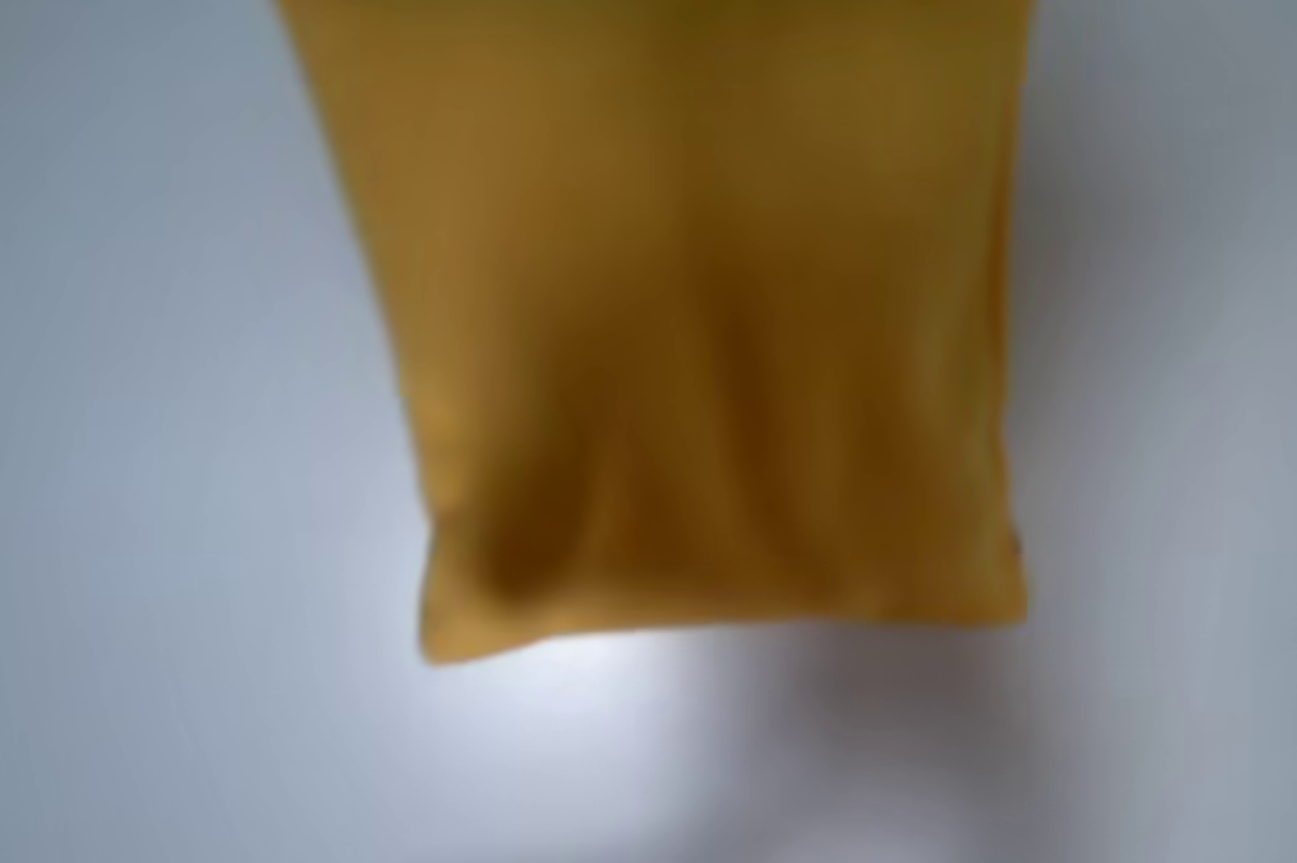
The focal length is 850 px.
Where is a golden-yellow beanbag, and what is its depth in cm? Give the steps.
Pixel: (677, 202)
Edges: (384, 313), (1003, 273)
Apparent size = sqrt((1003 - 384)**2 + (313 - 273)**2) = 620 px
True size ~ 9.6 cm
Distance = focal length * true size / apparent size = 850 * 9.6 / 620 = 13.2 cm
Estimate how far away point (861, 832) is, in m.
0.18
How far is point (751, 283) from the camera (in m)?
0.13
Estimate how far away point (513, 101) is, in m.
0.12
